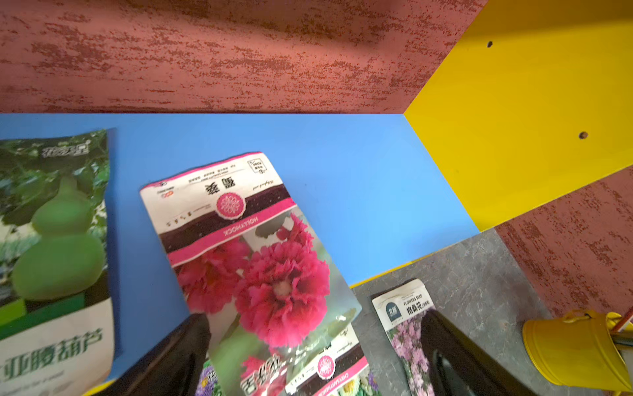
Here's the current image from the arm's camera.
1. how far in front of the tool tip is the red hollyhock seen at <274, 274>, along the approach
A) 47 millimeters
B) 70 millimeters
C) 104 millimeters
B
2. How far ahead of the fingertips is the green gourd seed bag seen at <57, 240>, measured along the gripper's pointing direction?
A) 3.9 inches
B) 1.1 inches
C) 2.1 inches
C
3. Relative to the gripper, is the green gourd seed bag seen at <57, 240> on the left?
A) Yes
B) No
A
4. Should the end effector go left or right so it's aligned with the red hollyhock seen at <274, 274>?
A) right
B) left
B
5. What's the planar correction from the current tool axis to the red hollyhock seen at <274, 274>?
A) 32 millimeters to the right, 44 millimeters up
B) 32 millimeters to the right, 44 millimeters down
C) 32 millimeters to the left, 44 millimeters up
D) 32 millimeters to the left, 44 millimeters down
D
